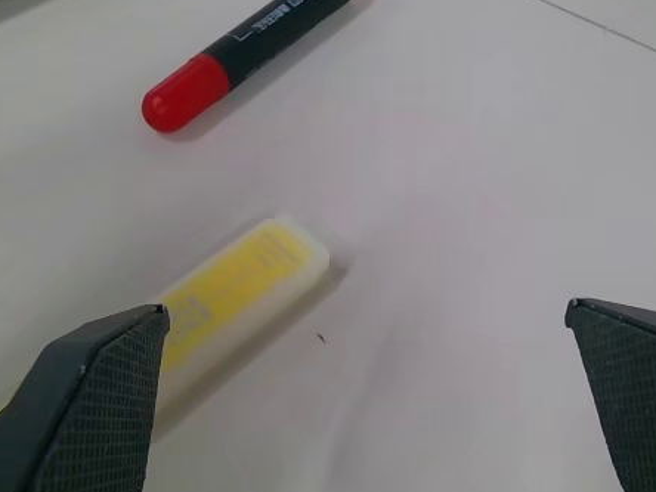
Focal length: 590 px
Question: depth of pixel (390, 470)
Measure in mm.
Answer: It's about 158 millimeters away.

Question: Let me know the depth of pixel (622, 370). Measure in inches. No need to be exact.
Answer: Roughly 3 inches from the viewpoint.

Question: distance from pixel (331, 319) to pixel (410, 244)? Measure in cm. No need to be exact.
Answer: Around 4 centimeters.

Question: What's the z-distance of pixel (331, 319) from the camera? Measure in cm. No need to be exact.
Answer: Roughly 19 centimeters from the viewpoint.

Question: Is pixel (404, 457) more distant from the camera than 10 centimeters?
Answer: yes

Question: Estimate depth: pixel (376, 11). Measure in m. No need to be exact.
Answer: It's 0.29 meters away.

